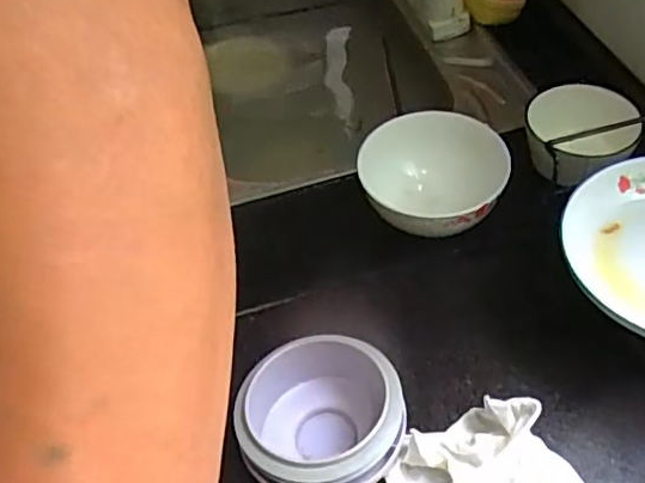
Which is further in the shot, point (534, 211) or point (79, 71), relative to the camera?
point (534, 211)

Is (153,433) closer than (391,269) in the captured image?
Yes

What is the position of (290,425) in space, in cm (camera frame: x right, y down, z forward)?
(-2.3, 13.8, 51.6)

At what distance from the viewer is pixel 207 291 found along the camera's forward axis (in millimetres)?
183

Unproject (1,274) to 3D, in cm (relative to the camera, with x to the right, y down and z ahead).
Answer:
(-6.7, 0.7, 15.4)

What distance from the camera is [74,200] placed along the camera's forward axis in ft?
0.514

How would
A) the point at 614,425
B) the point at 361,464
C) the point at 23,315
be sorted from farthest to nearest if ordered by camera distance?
1. the point at 614,425
2. the point at 361,464
3. the point at 23,315

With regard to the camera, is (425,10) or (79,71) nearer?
(79,71)

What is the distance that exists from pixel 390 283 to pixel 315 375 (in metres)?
0.124

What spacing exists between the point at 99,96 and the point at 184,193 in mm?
29

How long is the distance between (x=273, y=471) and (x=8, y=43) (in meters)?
0.345

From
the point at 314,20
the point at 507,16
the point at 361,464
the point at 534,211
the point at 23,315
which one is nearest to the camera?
the point at 23,315

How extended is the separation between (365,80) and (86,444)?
83.1 cm

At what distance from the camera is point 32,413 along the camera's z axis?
0.505ft

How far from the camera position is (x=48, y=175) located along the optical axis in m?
0.155

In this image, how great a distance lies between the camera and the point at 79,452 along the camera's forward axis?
154 millimetres

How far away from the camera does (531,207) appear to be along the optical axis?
23.09 inches

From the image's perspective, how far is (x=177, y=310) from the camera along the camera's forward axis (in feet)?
0.566

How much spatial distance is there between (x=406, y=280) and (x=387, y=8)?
604mm

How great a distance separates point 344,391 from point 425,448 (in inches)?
3.37

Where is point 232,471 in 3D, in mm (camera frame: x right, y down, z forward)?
(-62, 163, 490)

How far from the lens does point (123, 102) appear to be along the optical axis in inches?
6.61

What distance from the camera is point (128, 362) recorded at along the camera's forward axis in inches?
6.35
